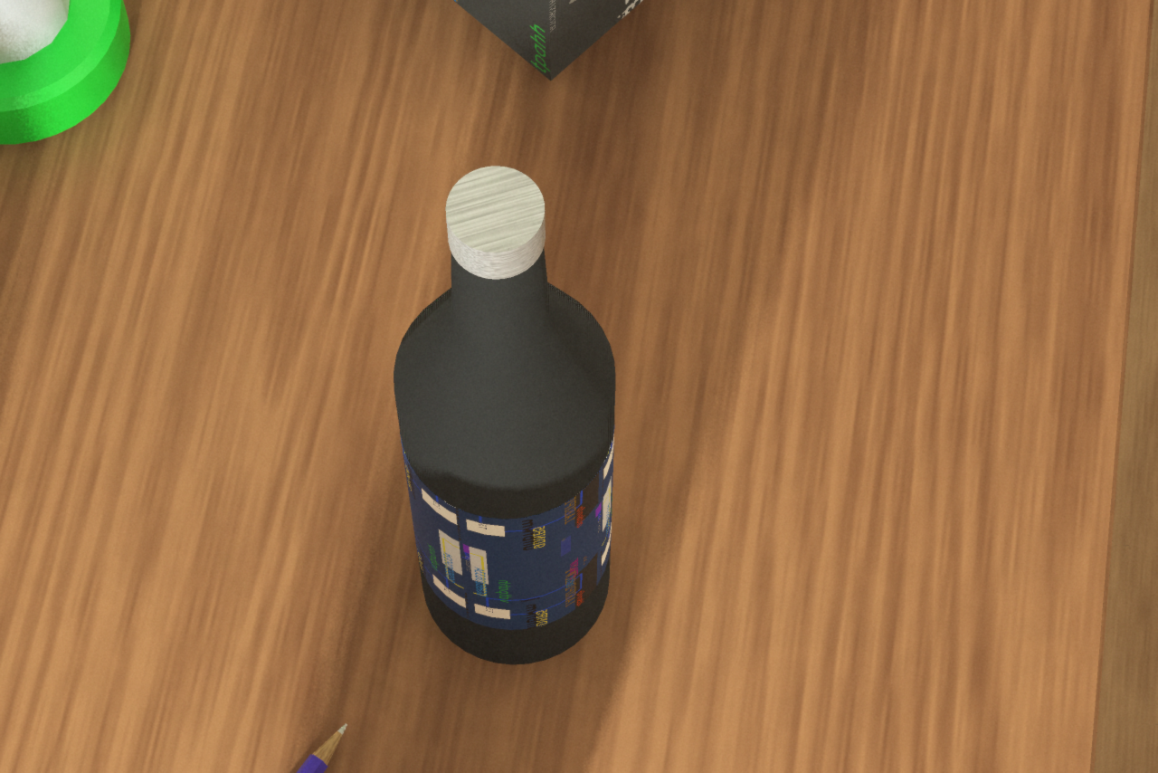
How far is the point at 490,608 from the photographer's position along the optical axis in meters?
0.996

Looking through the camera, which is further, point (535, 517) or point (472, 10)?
point (472, 10)

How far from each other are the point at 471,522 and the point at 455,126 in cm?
28.6

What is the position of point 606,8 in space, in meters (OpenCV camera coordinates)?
(0.012, -0.167, 1.162)

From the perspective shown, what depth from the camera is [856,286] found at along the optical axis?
1.124 m

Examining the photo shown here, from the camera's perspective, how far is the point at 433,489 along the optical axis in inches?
36.04

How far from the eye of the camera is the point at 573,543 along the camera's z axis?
95.6 centimetres

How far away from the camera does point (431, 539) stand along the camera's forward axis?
38.04 inches

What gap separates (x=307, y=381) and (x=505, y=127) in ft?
0.488

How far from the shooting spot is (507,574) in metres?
0.962

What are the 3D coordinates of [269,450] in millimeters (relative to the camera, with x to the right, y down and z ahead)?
(-128, 26, 1091)

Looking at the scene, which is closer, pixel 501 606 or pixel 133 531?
pixel 501 606

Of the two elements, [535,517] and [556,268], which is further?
[556,268]

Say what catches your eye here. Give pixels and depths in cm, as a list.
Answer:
- bottle (507, 435): 87.1 cm

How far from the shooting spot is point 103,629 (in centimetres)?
105.7

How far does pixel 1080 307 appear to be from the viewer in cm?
112.0

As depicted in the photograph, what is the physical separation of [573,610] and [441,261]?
18.8cm

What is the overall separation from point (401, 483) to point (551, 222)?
0.138 meters
